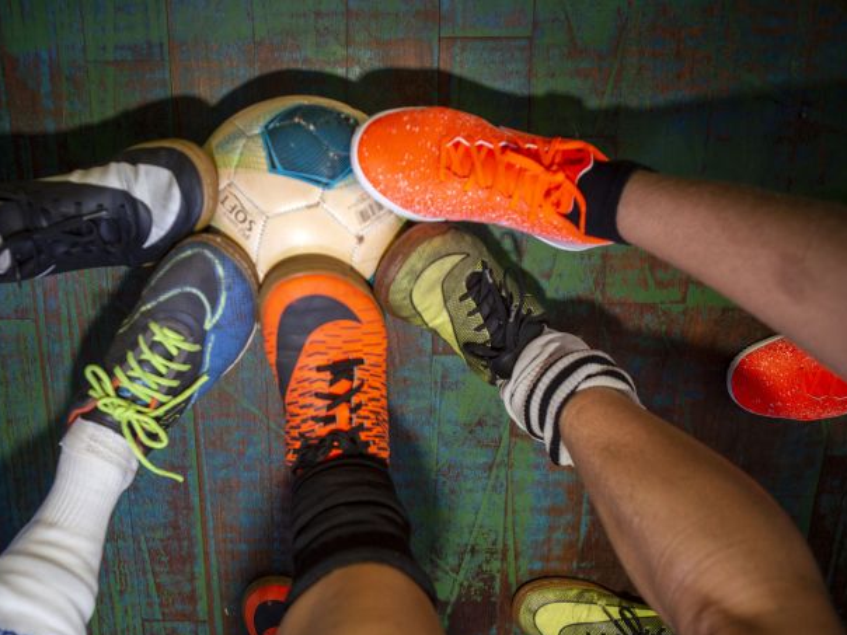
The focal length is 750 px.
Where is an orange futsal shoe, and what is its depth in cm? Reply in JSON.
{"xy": [476, 174], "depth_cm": 68.7}
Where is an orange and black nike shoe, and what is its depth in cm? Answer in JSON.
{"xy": [327, 359], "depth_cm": 70.9}
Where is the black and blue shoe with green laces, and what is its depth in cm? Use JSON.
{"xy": [173, 344], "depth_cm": 71.5}
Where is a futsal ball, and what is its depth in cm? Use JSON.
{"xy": [296, 185], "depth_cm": 71.4}
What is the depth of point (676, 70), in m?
0.762
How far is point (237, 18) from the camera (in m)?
0.759
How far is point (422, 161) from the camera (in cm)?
69.7
